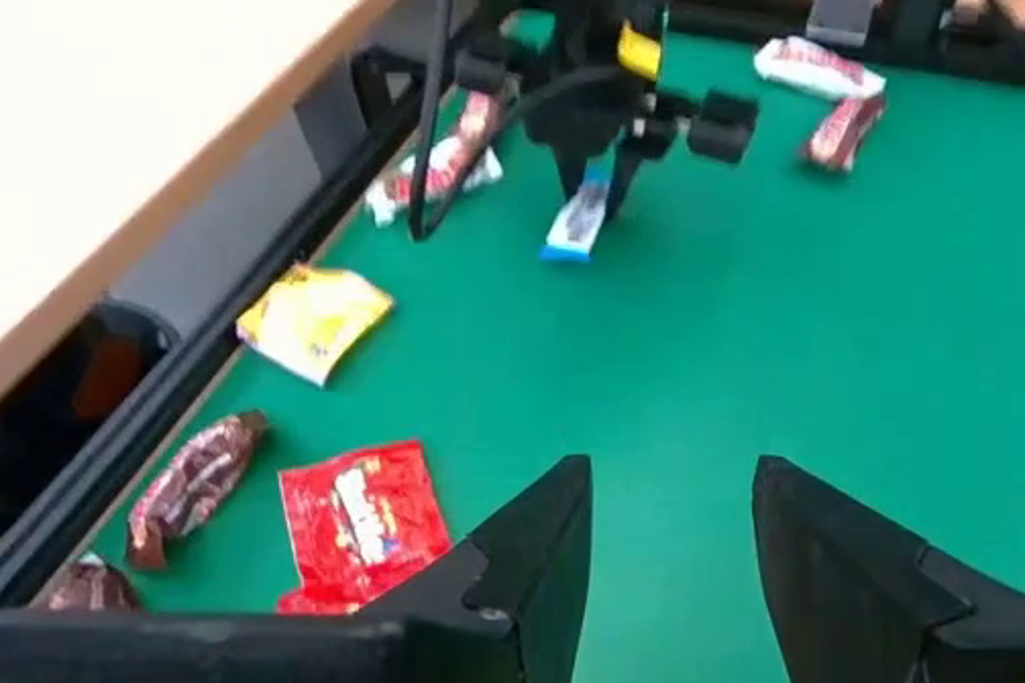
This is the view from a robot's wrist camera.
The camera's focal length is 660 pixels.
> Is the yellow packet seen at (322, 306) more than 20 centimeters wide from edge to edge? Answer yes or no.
no
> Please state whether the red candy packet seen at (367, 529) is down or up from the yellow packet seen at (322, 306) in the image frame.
down
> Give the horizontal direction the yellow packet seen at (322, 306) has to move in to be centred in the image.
right
